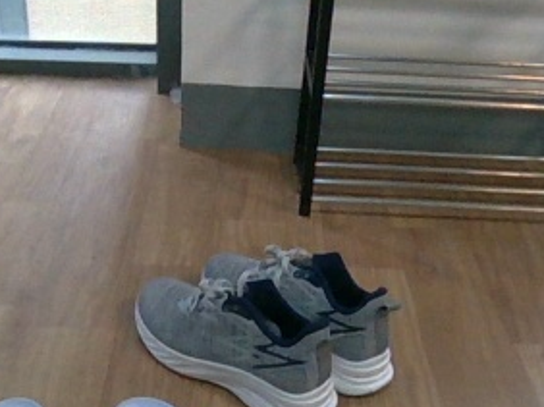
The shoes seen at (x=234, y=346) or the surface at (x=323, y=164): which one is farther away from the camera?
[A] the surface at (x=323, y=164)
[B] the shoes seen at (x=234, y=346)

A

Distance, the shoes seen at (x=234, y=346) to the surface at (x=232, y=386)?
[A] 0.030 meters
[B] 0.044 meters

B

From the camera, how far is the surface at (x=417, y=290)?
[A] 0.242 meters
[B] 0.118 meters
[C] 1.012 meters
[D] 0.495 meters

C

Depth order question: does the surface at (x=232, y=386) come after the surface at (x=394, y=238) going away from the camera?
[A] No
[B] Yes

A

